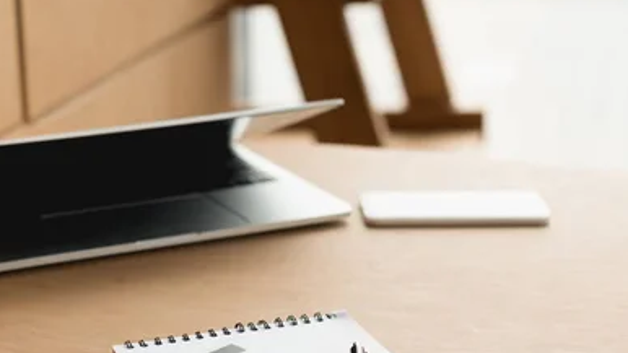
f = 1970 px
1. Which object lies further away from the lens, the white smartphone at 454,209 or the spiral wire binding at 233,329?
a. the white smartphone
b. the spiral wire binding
a
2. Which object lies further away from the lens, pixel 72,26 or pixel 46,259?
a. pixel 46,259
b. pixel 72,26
b
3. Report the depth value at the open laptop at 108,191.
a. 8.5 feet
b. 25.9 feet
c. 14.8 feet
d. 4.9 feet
d
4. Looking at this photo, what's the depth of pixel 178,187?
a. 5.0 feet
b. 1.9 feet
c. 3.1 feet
a
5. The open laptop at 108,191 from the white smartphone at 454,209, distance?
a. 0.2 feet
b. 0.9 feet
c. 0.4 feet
b
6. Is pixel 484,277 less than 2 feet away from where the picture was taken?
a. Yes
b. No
b
